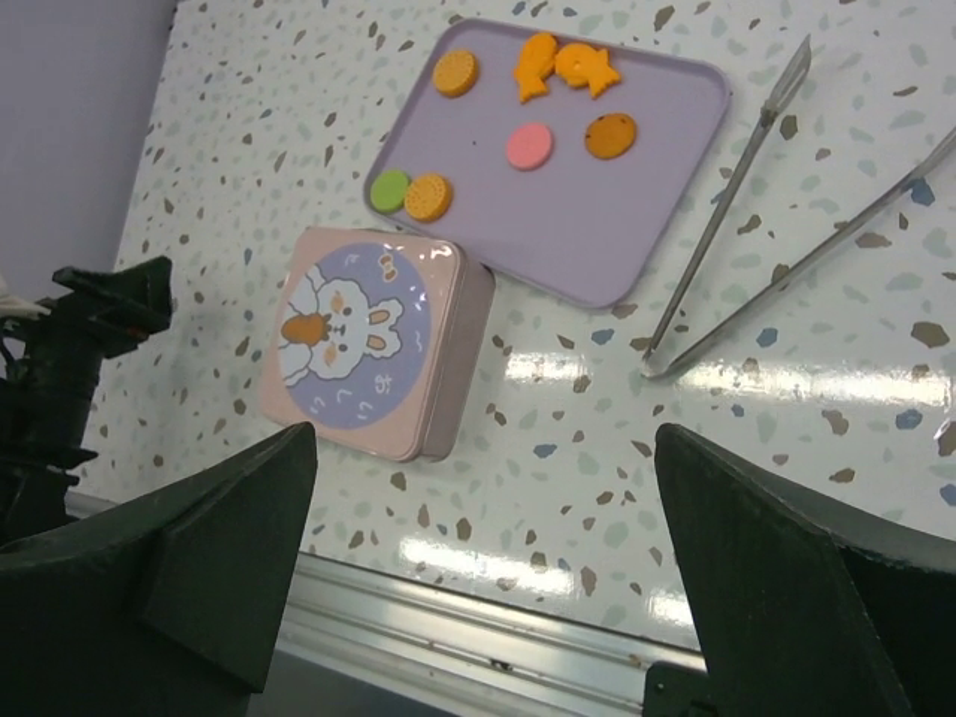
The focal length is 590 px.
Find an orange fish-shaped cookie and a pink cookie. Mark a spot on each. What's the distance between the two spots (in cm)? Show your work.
Orange fish-shaped cookie: pixel (583, 66), depth ≈ 51.2 cm
Pink cookie: pixel (532, 141), depth ≈ 52.7 cm
Offset in the image plane ≈ 7.5 cm
Depth offset = 52.7 − 51.2 = 1.5 cm
Straight-line distance = √(offset in the image plane² + depth offset²) = √(7.5² + 1.5²) = 7.6 cm
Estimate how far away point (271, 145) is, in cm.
69.5
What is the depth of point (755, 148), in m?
0.43
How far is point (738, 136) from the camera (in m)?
0.46
